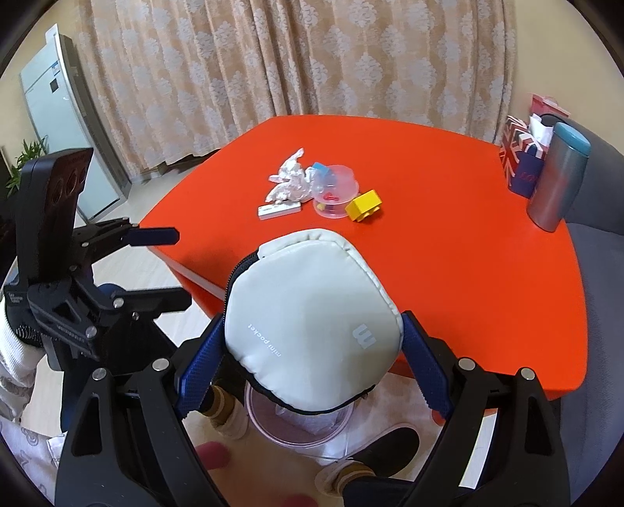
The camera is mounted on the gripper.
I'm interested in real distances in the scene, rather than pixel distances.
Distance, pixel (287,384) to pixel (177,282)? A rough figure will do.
38 in.
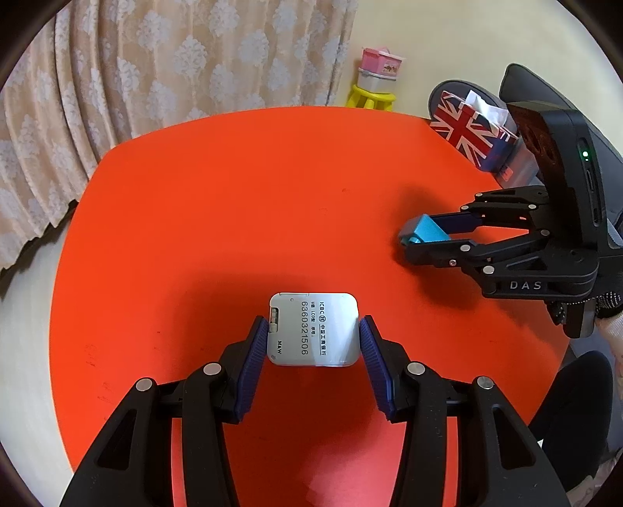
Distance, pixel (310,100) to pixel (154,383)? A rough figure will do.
55 in.
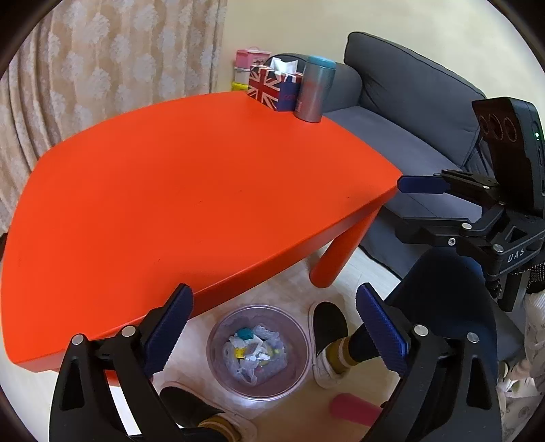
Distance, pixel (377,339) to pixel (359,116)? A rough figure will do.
34 in.
